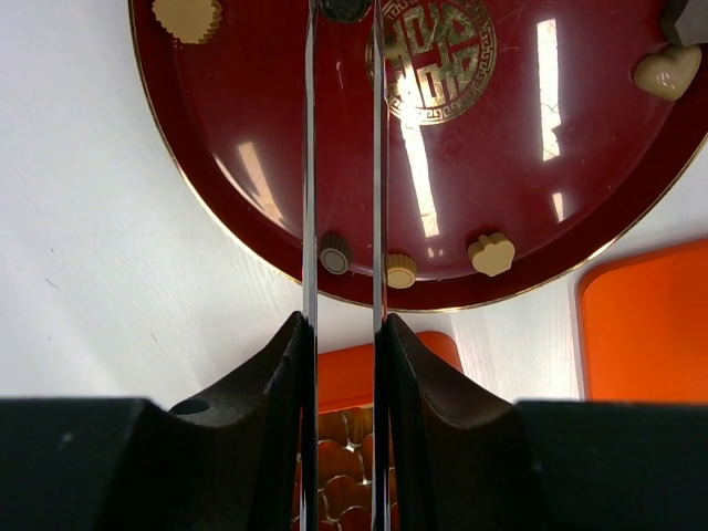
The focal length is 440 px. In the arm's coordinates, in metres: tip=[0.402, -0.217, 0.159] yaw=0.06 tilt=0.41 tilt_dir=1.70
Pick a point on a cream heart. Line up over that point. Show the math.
Cream heart: pixel (665, 76)
Going straight down, the gripper lands at: (353, 197)
Gap right in the image ≈ 0.163 m
Gap up in the image ≈ 0.073 m
Image right, in the arm's axes = (cos(yaw), sin(yaw)) = (cos(0.06), sin(0.06)) = (0.998, 0.060)
Image up, in the arm's axes = (-sin(yaw), cos(yaw)) = (-0.060, 0.998)
Move = gap right × image right + gap up × image up = 0.163 × (0.998, 0.060) + 0.073 × (-0.060, 0.998) = (0.158, 0.083) m
Target = tip + move = (0.402, -0.217) + (0.158, 0.083) = (0.560, -0.134) m
Distance to move = √(0.158² + 0.083²) = 0.178 m
Lined up before the move (within 0.02 m)? 0.178 ≥ 0.02, so no
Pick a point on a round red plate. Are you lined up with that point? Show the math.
Round red plate: pixel (527, 137)
Going straight down, the gripper lands at: (353, 197)
Gap right in the image ≈ 0.101 m
Gap up in the image ≈ 0.039 m
Image right, in the arm's axes = (cos(yaw), sin(yaw)) = (cos(0.06), sin(0.06)) = (0.998, 0.060)
Image up, in the arm's axes = (-sin(yaw), cos(yaw)) = (-0.060, 0.998)
Move = gap right × image right + gap up × image up = 0.101 × (0.998, 0.060) + 0.039 × (-0.060, 0.998) = (0.098, 0.045) m
Target = tip + move = (0.402, -0.217) + (0.098, 0.045) = (0.500, -0.172) m
Distance to move = √(0.098² + 0.045²) = 0.108 m
Lined up (within 0.02 m)? 0.108 ≥ 0.02, so no
